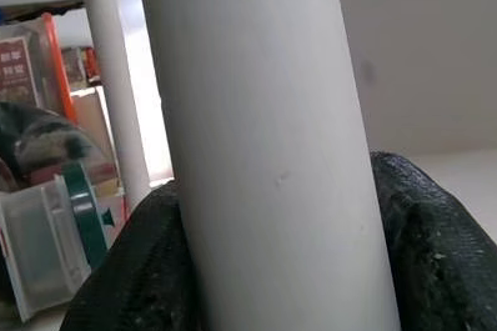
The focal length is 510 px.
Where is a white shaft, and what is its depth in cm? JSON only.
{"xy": [254, 65], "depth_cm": 6.3}
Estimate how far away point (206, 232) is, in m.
0.068
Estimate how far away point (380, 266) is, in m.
0.069
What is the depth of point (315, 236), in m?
0.064
